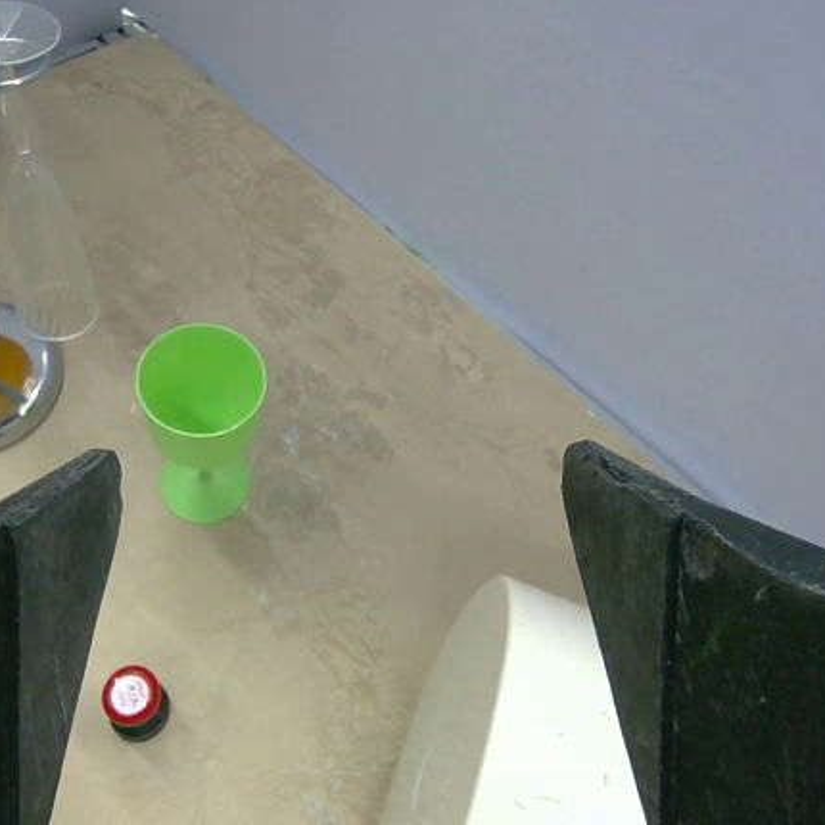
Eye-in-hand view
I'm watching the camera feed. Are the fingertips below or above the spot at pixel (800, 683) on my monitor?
In the image, the fingertips are above the spot at pixel (800, 683).
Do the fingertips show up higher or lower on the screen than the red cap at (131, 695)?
The fingertips are higher in the picture.
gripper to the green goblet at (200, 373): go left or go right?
Relative to my fingers, the green goblet at (200, 373) is on my left.
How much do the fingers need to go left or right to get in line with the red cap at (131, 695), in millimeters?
Centering the tool tip on the red cap at (131, 695) calls for a sideways translation of 130 mm left.
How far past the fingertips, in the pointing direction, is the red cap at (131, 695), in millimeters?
In the pointing direction, the distance still to close between the jaws and the red cap at (131, 695) is 54 mm.
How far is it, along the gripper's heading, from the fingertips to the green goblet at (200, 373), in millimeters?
The green goblet at (200, 373) lies ahead of the gripper tips, along the gripper axis, by 254 mm.
